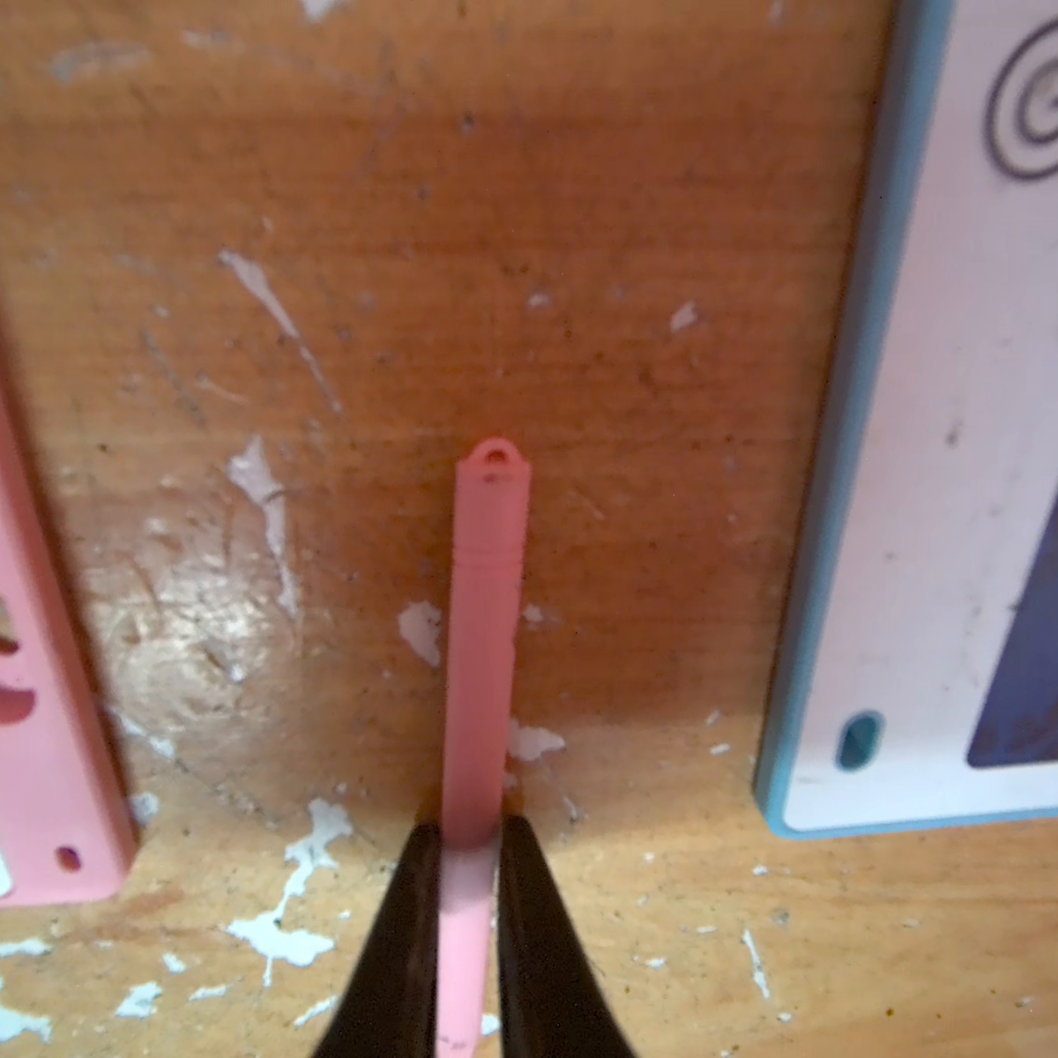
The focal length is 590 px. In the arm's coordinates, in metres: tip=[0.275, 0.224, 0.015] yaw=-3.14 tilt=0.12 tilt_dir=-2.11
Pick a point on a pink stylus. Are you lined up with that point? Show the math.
Pink stylus: at (483, 643)
Going straight down, the gripper lands at: (479, 857)
Offset right in the image ≈ 0.000 m
Offset up in the image ≈ 0.040 m
Image right, in the arm's axes = (cos(yaw), sin(yaw)) = (cos(-3.14), sin(-3.14)) = (-1.000, -0.002)
Image up, in the arm's axes = (-sin(yaw), cos(yaw)) = (0.002, -1.000)
Move = offset right × image right + offset up × image up = 0.000 × (-1.000, -0.002) + 0.040 × (0.002, -1.000) = (0.000, -0.040) m
New position = tip + move = (0.275, 0.224) + (0.000, -0.040) = (0.275, 0.184) m
Length of the move = √(0.000² + (-0.040)²) = 0.040 m
Lined up (within 0.02 m)? 0.040 ≥ 0.02, so no
